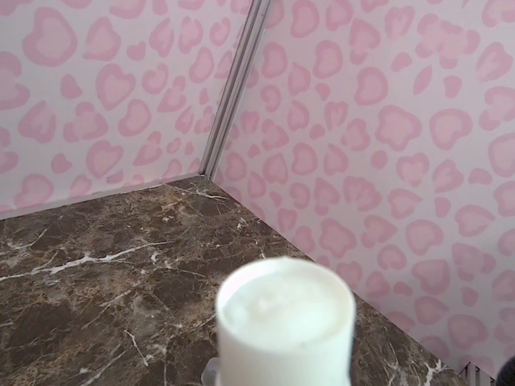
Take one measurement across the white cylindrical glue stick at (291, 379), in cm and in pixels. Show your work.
Actual size ≈ 2.2 cm
Edge pixels: (217, 378), (349, 380)
Size in pixels = √((349 − 217)² + (380 − 378)²) = 132 px
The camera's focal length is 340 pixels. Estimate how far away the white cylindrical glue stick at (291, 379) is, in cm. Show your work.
Distance from the camera = focal length × actual size / size in pixels = 340 × 2.2 / 132 = 5.7 cm
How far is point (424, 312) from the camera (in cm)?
71.4
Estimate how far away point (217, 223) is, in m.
0.71
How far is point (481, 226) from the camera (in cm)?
63.8
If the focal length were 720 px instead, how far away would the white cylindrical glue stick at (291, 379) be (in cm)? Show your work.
Distance from the camera = focal length × actual size / size in pixels = 720 × 2.2 / 132 = 12.0 cm
